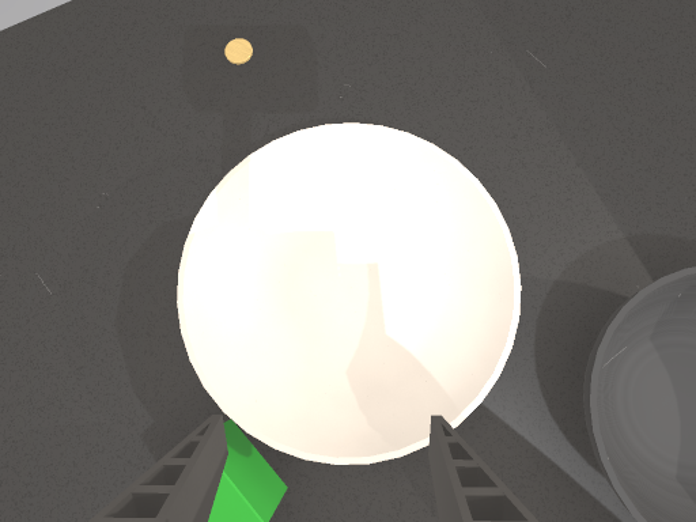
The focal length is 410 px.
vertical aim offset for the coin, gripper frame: Up 12.9 centimetres
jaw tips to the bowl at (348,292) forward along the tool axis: 11.3 centimetres
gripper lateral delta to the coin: Left 7.0 centimetres
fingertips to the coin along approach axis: 20.3 centimetres
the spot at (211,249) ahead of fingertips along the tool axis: 10.6 centimetres
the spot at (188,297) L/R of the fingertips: Left
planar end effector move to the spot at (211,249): Left 6.9 centimetres; up 2.3 centimetres
